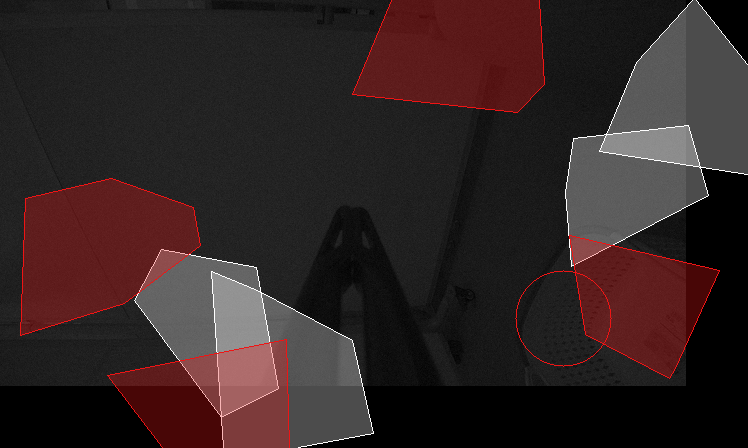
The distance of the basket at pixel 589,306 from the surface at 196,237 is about 945 millimetres.
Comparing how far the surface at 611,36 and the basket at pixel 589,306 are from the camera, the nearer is the surface at 611,36.
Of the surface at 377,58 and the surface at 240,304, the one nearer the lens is the surface at 377,58.
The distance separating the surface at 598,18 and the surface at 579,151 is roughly 417 millimetres.
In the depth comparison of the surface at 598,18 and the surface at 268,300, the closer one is the surface at 598,18.
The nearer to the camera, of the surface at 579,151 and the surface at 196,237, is the surface at 579,151.
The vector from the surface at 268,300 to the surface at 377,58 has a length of 858 millimetres.
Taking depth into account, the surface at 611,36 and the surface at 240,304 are 1090 millimetres apart.
